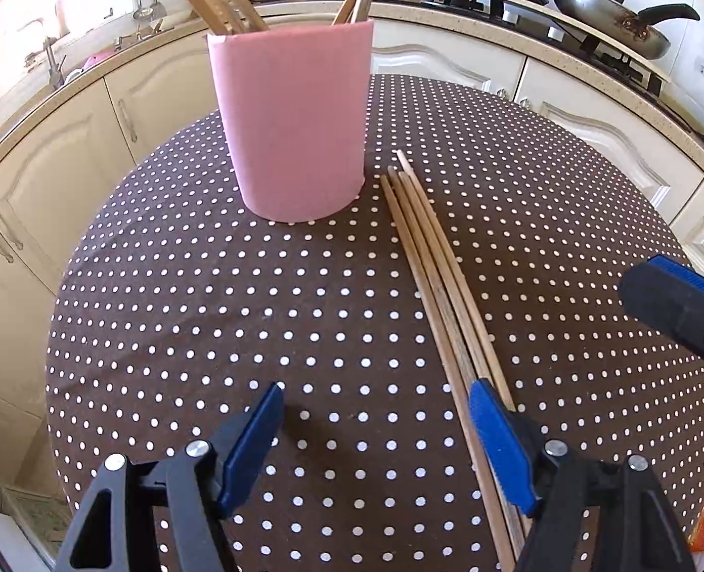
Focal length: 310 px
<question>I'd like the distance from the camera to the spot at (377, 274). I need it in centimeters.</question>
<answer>about 15.2cm</answer>
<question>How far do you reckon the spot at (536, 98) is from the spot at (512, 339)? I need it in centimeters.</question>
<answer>about 53.4cm</answer>
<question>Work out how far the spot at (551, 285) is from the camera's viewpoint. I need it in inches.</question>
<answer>about 6.0in</answer>
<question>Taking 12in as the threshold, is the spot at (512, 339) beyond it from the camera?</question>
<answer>nope</answer>
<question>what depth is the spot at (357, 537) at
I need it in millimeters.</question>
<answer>about 87mm</answer>
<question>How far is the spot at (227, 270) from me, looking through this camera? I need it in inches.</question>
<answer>about 6.1in</answer>
